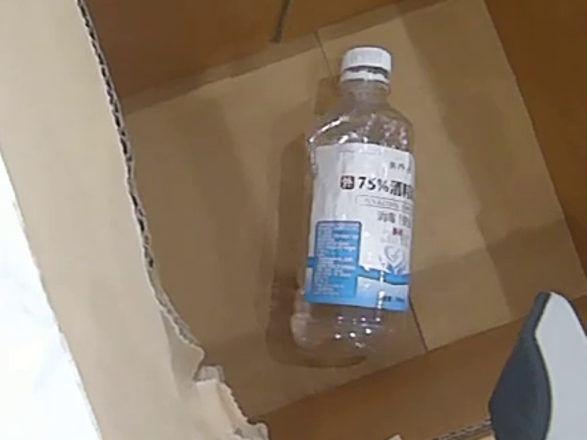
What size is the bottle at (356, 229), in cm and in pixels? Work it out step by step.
Actual span ≈ 18.5 cm
Endpoints: (345, 363), (371, 47)
Span in pixels = sqrt((371 - 345)^2 + (363 - 47)^2) = 317 px
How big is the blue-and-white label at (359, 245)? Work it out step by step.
Actual span ≈ 9.0 cm
Endpoints: (355, 306), (366, 143)
Span in pixels = sqrt((366 - 355)^2 + (306 - 143)^2) = 163 px
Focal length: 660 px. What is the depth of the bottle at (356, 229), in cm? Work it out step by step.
Distance = focal length * actual span / span in pixels = 660 * 18.5 / 317 = 38.5 cm
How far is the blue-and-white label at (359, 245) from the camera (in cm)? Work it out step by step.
Distance = focal length * actual span / span in pixels = 660 * 9.0 / 163 = 36.4 cm
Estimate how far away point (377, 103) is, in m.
0.385
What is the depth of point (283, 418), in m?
0.379
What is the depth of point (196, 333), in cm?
41.4
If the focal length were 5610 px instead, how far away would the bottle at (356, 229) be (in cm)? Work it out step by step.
Distance = focal length * actual span / span in pixels = 5610 * 18.5 / 317 = 327.4 cm
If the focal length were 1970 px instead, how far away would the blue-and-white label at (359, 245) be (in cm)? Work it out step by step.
Distance = focal length * actual span / span in pixels = 1970 * 9.0 / 163 = 108.8 cm
